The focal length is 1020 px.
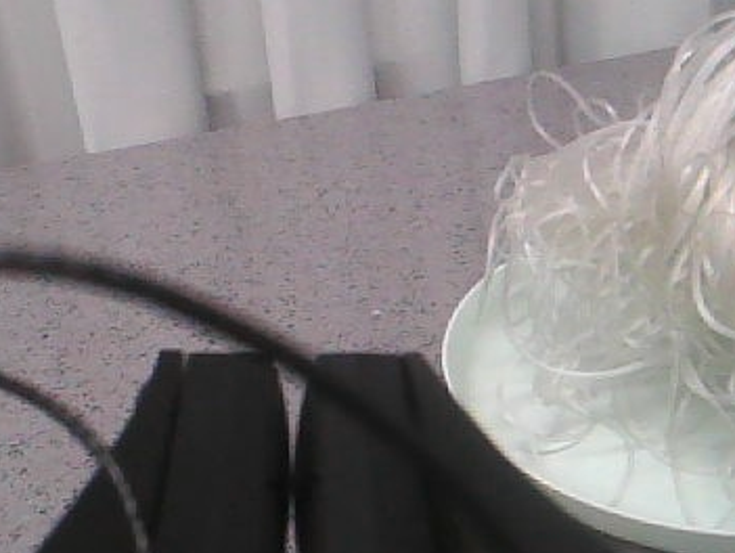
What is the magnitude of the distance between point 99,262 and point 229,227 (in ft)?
0.239

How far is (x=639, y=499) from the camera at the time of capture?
34.6 centimetres

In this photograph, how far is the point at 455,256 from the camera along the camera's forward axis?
0.504m

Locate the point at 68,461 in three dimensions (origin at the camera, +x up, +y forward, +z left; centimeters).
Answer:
(-7.2, 40.1, 11.6)

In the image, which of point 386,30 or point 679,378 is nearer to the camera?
point 679,378

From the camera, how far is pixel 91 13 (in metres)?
0.638

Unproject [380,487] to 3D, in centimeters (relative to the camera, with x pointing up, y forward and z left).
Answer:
(-1.9, 9.6, -0.1)

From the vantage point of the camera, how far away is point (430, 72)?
724 mm

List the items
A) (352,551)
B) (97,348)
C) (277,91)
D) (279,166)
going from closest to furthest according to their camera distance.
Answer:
(352,551)
(97,348)
(279,166)
(277,91)

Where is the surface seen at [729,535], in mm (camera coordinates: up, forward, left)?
(-72, 307, -101)

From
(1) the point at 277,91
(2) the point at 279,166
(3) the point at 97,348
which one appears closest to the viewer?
(3) the point at 97,348

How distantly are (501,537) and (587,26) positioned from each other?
0.692 m

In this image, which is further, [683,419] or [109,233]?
[109,233]

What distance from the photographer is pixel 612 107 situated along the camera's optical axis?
2.087 feet

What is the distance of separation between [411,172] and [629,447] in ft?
0.866

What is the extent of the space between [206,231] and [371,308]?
0.434 ft

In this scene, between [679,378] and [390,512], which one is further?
[679,378]

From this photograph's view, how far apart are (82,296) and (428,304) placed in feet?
0.580

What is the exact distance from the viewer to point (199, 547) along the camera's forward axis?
8.4 centimetres

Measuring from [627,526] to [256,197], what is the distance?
0.326 meters

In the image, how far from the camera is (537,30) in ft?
2.344

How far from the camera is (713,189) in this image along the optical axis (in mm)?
309

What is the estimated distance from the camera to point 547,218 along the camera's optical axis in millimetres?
352
